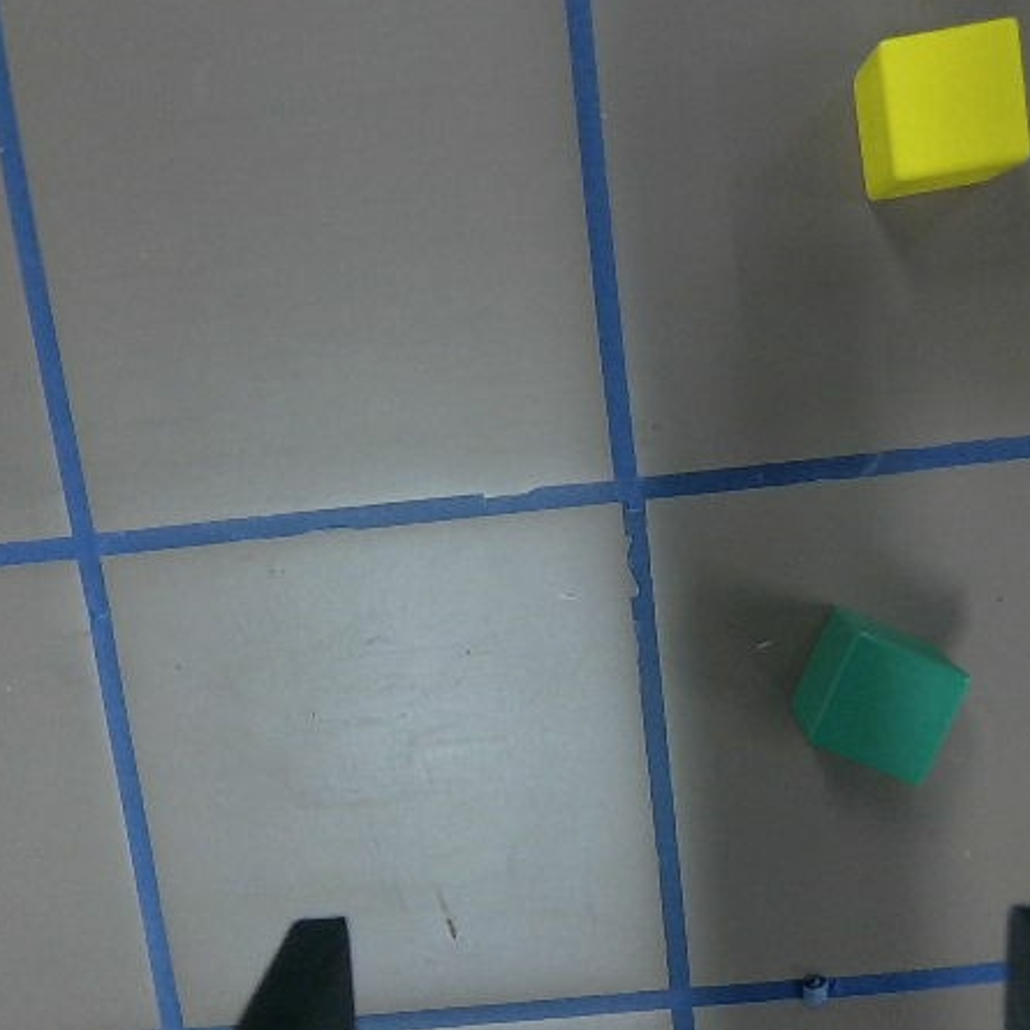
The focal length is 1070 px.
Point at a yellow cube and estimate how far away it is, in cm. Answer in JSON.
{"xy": [938, 96], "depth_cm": 38.3}
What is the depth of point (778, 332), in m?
0.45
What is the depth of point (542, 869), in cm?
49.0
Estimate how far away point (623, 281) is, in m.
0.44
